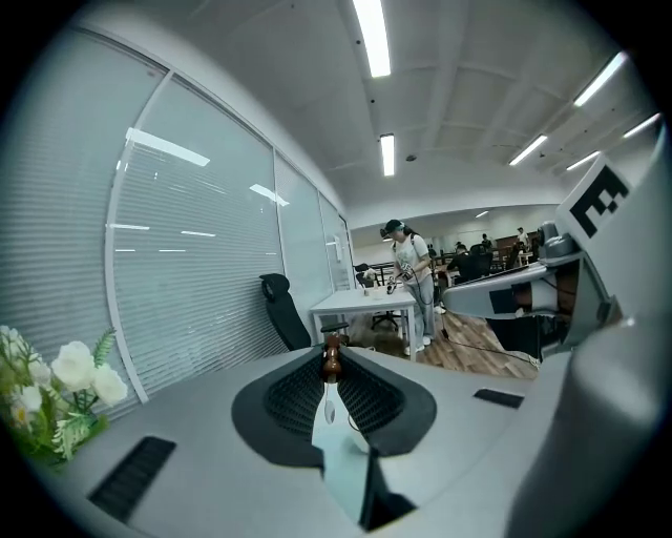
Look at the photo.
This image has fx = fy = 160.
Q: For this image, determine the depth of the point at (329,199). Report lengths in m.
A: approximately 2.842 m
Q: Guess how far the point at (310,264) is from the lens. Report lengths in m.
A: approximately 1.751 m
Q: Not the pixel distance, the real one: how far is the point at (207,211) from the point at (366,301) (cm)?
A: approximately 148.4 cm
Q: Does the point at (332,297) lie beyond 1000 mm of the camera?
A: yes
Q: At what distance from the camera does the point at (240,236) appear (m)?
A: approximately 0.888 m
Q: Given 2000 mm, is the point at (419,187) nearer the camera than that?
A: no
